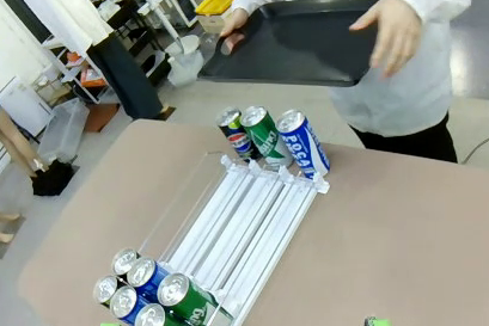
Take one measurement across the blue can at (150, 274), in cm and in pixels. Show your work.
Actual size ≈ 5.1 cm
Edges: (138, 292), (158, 265)
Size in pixels = sqrt((158 - 138)^2 + (292 - 265)^2) = 34 px
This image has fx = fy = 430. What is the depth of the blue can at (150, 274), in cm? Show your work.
Distance from the camera = focal length * actual size / size in pixels = 430 * 5.1 / 34 = 64.5 cm
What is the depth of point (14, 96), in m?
3.417
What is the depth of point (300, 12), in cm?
81.5
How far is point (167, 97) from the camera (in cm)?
312.9
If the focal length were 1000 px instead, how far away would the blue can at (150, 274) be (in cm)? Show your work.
Distance from the camera = focal length * actual size / size in pixels = 1000 * 5.1 / 34 = 150.0 cm
